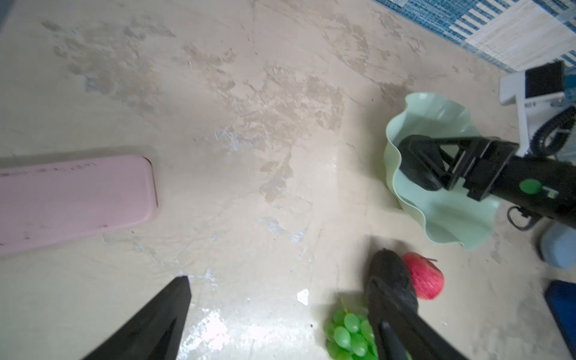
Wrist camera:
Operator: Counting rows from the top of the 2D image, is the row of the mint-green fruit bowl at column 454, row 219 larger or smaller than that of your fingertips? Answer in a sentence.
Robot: The row number is smaller for the mint-green fruit bowl at column 454, row 219.
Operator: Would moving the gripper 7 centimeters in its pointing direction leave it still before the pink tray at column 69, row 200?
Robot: Yes.
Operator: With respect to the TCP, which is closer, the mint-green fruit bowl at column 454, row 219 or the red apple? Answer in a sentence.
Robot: Given the mint-green fruit bowl and the red apple, the closer one to the gripper is the red apple.
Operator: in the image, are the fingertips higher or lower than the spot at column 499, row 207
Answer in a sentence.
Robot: In the image, the fingertips appear lower than the spot at column 499, row 207.
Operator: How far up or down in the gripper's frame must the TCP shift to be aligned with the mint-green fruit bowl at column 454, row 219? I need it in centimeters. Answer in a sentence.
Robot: The up/down move of the end effector in its own frame that lines it up with the mint-green fruit bowl at column 454, row 219 is 12.1 centimeters down.
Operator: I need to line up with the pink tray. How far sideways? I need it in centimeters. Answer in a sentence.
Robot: The lateral shift required before the jaws line up with the pink tray is 18.4 centimeters left.
